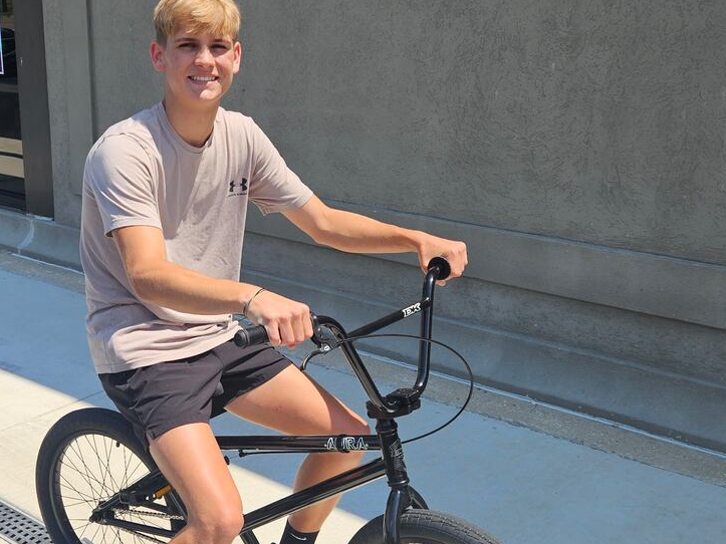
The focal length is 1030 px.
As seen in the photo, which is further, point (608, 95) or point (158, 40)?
point (608, 95)

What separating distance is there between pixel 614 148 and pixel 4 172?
5346 millimetres

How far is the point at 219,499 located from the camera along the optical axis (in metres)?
2.48

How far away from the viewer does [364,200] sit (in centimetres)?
568

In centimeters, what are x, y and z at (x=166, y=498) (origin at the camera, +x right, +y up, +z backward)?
(-60, -69, -303)

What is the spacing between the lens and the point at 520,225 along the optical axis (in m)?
5.14

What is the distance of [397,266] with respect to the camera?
5605 millimetres

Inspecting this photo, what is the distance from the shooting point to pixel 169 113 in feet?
8.74

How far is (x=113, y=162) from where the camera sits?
2484mm

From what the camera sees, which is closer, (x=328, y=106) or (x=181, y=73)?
(x=181, y=73)

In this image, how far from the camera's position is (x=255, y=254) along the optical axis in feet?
20.7

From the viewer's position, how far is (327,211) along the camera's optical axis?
3009mm

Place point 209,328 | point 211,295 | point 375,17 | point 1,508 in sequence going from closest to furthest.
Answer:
point 211,295 < point 209,328 < point 1,508 < point 375,17

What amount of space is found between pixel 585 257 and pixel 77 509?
102 inches

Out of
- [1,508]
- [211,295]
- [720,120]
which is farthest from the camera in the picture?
[720,120]

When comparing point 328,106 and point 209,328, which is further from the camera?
point 328,106

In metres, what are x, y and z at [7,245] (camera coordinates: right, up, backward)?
(-2.67, 0.20, -7.48)

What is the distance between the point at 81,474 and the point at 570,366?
2534 millimetres

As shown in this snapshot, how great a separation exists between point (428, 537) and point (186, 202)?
1.07m

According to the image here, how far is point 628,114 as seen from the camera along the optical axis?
4698mm

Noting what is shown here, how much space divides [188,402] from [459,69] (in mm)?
2998

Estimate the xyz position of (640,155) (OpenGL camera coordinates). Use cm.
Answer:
(119, 50, -470)

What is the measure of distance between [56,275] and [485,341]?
3169 millimetres
